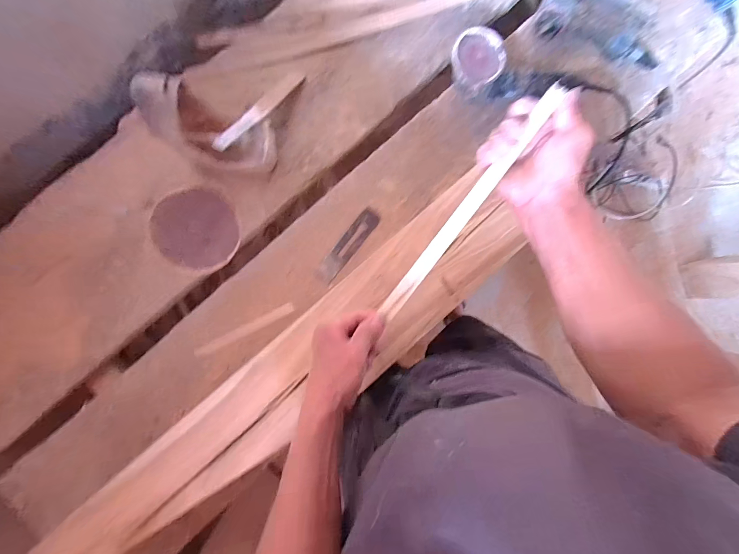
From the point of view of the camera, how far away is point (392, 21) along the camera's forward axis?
0.663 metres

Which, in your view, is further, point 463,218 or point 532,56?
point 532,56

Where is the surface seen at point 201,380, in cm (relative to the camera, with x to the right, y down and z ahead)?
(-33.0, 20.4, 62.5)

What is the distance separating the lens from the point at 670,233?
145.6 cm

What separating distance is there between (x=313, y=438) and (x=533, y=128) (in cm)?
40.7

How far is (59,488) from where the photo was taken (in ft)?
1.992

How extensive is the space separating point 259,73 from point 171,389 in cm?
66.4

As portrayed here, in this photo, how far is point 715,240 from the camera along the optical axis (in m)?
1.530

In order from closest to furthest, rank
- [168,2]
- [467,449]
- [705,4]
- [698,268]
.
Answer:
[467,449]
[168,2]
[705,4]
[698,268]

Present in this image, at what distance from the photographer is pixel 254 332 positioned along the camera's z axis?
0.630 m

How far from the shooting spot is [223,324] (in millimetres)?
636

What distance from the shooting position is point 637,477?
0.192 metres

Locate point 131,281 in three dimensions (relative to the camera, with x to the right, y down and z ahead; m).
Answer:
(-0.471, 0.009, 0.628)

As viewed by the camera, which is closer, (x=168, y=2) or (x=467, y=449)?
(x=467, y=449)

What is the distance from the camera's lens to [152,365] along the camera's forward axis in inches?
25.29

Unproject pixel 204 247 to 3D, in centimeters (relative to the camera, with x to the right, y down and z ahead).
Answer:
(-34.1, -6.1, 65.7)

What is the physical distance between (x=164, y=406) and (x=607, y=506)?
28.27 inches

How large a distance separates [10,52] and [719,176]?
252.4 centimetres

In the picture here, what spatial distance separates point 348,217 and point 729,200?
75.11 inches

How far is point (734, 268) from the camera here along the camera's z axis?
47.67 inches

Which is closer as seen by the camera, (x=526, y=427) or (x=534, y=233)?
(x=526, y=427)

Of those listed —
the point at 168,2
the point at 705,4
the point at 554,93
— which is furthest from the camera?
the point at 705,4

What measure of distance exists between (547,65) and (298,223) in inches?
25.53
